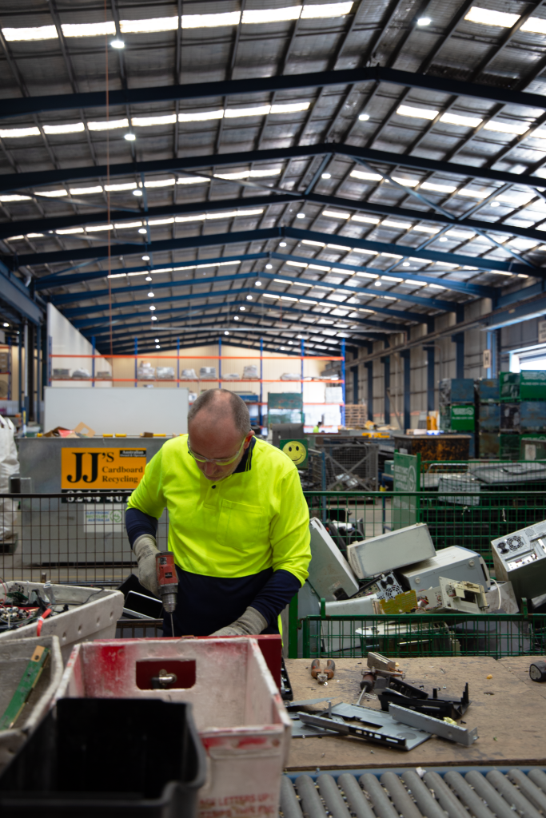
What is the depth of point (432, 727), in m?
1.947
